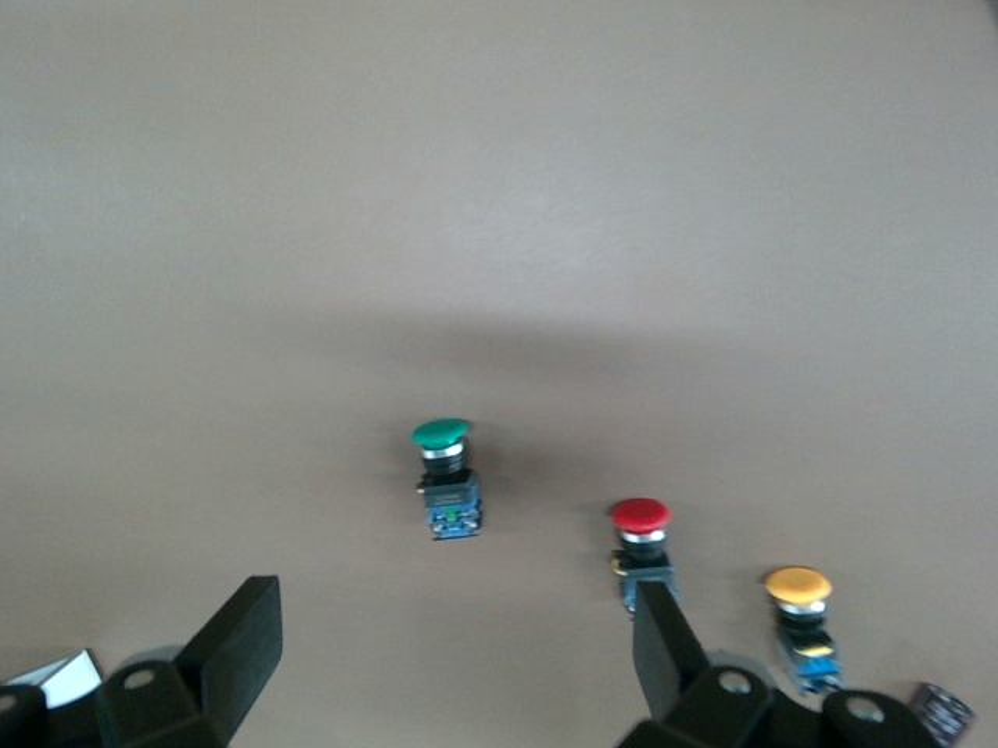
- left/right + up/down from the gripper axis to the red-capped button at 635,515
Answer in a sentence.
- Aligning the claw with the red-capped button at 635,515 in the gripper's frame takes 10.4cm to the right and 6.4cm down.
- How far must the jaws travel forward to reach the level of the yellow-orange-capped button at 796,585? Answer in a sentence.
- The approach depth from the fingertips to the yellow-orange-capped button at 796,585 is about 23.5cm.
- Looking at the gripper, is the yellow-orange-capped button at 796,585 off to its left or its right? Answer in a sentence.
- With respect to the fingers, the yellow-orange-capped button at 796,585 is located on the right.
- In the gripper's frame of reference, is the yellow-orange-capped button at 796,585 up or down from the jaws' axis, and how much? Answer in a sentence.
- The TCP, moving up or down in the end effector's frame to center on the yellow-orange-capped button at 796,585, needs to go 11.2cm down.
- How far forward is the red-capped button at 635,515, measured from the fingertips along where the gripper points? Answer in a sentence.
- Measured along the approach axis, the fingertips are short of the red-capped button at 635,515 by 24.4cm.
